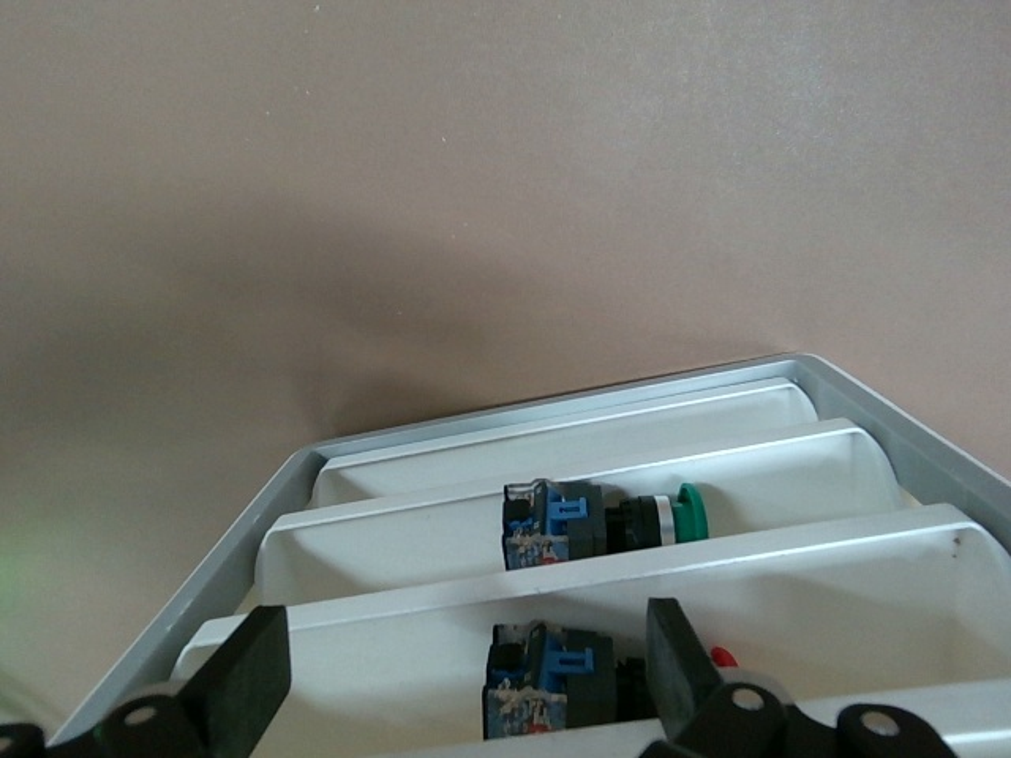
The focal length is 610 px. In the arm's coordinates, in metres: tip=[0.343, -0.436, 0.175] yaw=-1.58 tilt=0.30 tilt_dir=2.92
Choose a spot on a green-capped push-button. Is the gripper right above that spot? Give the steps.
Green-capped push-button: pixel (610, 520)
Where the gripper would land: (512, 376)
Error right in the image ≈ 0.044 m
Error up in the image ≈ -0.015 m
Image right, in the arm's axes = (cos(yaw), sin(yaw)) = (cos(-1.58), sin(-1.58)) = (-0.009, -1.000)
Image up, in the arm's axes = (-sin(yaw), cos(yaw)) = (1.000, -0.009)
Move = error right × image right + error up × image up = 0.044 × (-0.009, -1.000) + (-0.015) × (1.000, -0.009) = (-0.015, -0.044) m
New position = tip + move = (0.343, -0.436) + (-0.015, -0.044) = (0.328, -0.480) m
Distance to move = √((-0.015)² + (-0.044)²) = 0.046 m
Lined up (within 0.02 m)? 0.046 ≥ 0.02, so no
